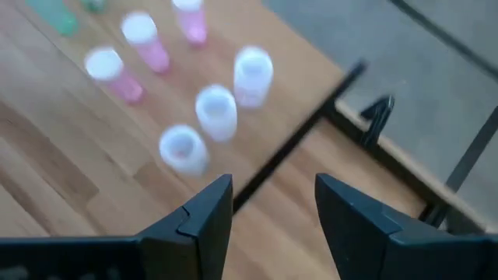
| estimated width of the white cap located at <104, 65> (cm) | 3 |
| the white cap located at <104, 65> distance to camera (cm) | 20 |
